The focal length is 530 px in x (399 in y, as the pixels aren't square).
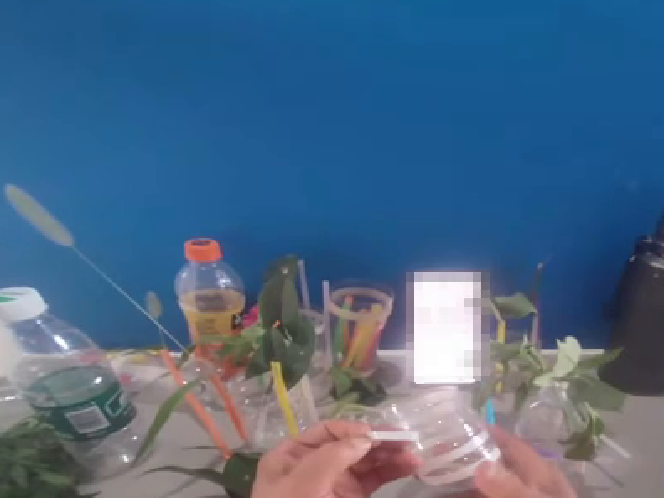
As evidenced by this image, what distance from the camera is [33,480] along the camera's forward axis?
1.451ft

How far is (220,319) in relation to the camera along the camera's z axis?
566 millimetres

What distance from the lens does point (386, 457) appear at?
319 mm

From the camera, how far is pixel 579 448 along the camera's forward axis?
0.347m

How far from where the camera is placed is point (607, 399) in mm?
503

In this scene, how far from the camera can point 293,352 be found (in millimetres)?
434

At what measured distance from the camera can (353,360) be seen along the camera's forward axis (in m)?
0.563

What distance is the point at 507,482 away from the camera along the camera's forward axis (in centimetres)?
27.6
